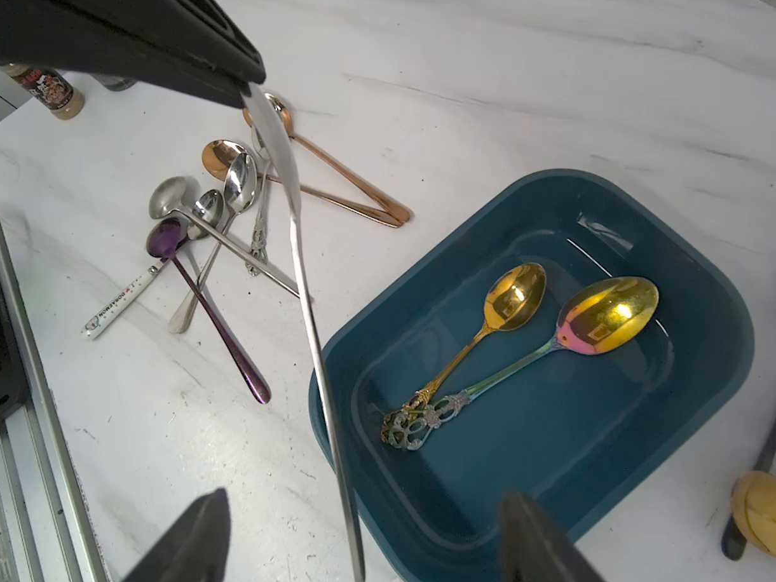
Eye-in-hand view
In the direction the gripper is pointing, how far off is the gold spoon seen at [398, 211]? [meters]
I'd say 0.296 meters.
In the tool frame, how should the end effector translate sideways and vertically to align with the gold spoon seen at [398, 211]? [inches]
Go 1.2 inches to the right and 1.3 inches down.
